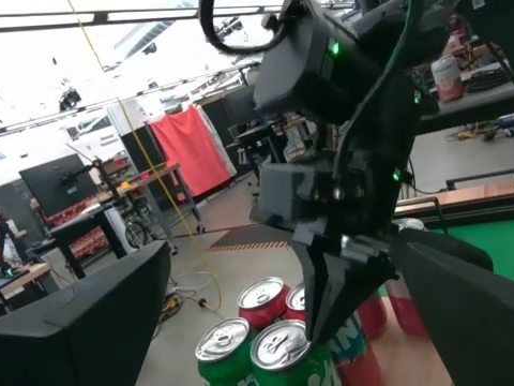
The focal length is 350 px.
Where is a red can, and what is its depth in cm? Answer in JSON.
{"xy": [263, 296], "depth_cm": 36.3}
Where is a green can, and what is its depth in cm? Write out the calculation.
Position in the image: (291, 362)
Edge pixels: (251, 352), (329, 352)
Span in pixels = 329 - 251 = 78 px
Physical span ≈ 6.2 cm
Depth = focal length · physical span / span in pixels = 350 · 6.2 / 78 = 27.8 cm
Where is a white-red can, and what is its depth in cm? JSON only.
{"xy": [451, 79], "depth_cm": 96.9}
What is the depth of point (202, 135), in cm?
528.4
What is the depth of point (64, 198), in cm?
299.5
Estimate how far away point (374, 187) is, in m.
0.241
